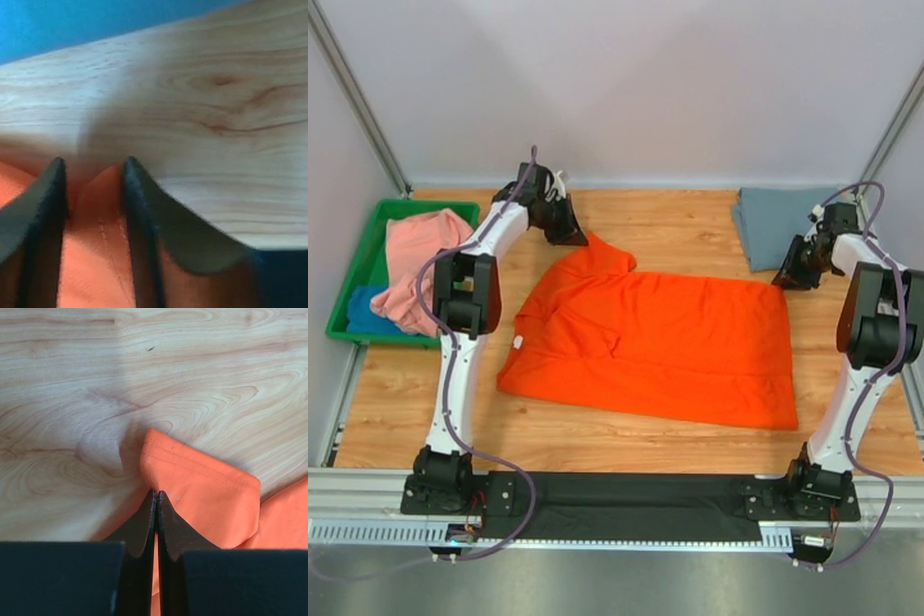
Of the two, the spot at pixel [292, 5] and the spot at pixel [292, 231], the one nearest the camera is the spot at pixel [292, 5].
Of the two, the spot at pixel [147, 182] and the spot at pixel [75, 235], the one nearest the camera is the spot at pixel [147, 182].
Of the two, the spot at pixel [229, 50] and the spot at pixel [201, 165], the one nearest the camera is the spot at pixel [229, 50].
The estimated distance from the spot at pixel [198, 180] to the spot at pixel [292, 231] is 3.2 centimeters.
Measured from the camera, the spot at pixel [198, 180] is 14.6 centimeters away.
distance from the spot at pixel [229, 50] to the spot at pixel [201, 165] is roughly 3.9 centimeters
